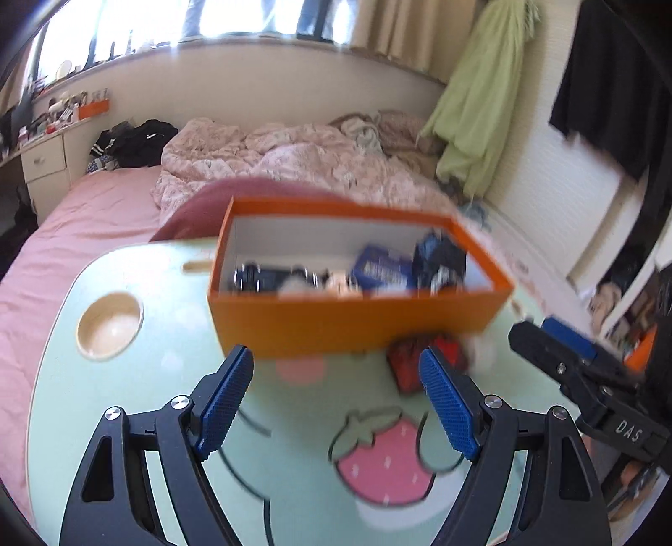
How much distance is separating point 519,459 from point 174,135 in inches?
55.84

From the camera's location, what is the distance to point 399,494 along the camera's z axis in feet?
0.390

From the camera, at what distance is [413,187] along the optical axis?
2.777ft

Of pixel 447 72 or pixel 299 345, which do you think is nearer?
pixel 299 345

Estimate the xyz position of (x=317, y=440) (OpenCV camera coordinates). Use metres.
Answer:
(-0.011, 0.103, 0.144)

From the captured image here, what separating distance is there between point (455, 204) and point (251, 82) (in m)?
1.135

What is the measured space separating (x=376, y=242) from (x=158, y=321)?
233mm

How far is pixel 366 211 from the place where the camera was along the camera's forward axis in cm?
25.5

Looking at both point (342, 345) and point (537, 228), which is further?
point (537, 228)

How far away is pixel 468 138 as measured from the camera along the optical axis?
79.7 centimetres

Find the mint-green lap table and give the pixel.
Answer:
(168,378)

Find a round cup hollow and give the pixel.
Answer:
[109,326]

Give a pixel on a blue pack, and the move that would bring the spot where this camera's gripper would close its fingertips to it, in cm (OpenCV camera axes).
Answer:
(380, 269), offset (4.4, -4.6, 11.1)

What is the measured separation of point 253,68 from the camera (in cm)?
86.2

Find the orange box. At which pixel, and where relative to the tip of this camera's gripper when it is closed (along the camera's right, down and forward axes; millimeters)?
(357, 324), offset (15, -7, 37)

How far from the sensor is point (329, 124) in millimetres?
1131

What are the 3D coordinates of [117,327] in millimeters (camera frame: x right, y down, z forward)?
(-197, 42, 170)

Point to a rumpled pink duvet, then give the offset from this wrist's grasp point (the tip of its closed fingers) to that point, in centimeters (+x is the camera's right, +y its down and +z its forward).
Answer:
(294,160), offset (-10.5, -35.2, 48.9)

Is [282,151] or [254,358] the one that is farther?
[282,151]

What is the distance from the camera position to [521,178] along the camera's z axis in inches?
30.12

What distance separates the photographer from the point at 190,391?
15.0 cm

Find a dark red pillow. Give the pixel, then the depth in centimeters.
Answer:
(198, 210), 27.4 centimeters

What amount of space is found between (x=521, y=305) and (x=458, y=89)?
0.958 metres
